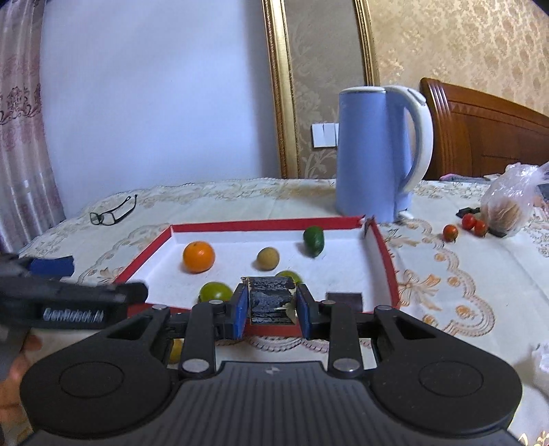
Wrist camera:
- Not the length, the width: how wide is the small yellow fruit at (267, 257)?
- 1.1 in
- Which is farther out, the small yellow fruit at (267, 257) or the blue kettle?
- the blue kettle
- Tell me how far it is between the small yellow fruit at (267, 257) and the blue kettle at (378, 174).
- 9.1 in
